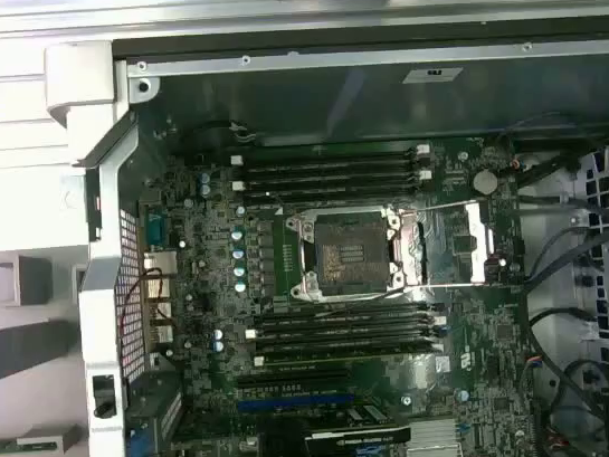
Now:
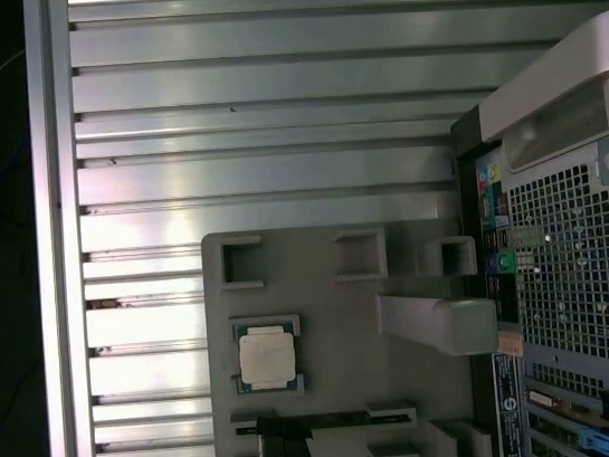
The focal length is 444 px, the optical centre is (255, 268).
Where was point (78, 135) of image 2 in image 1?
out of view
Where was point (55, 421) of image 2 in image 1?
out of view
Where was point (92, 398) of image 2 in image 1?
out of view
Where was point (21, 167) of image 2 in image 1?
out of view
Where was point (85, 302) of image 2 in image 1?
out of view
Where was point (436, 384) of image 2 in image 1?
hidden
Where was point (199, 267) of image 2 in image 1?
out of view
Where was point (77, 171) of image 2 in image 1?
out of view
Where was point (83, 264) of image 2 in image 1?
out of view
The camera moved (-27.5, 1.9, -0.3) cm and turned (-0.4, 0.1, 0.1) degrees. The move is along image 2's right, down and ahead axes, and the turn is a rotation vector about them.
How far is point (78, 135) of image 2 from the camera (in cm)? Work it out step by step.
Same point in image 1: out of view, so can't triangulate
Estimated depth ≈ 36.9 cm
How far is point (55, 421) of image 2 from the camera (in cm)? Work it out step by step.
Same point in image 1: out of view, so can't triangulate
Estimated depth ≈ 36.0 cm
